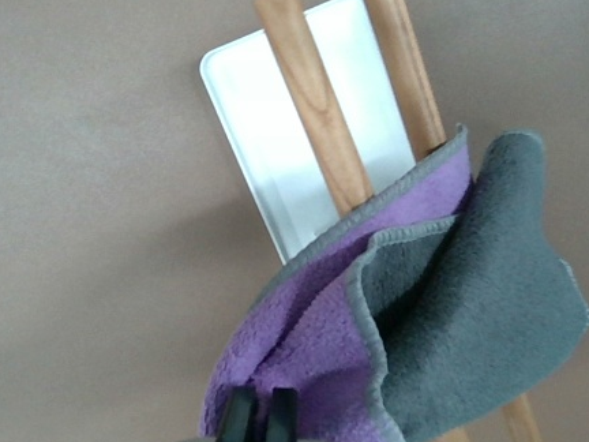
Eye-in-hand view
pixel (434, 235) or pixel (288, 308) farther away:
Pixel (434, 235).
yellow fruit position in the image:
Yellow fruit not found.
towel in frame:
True.
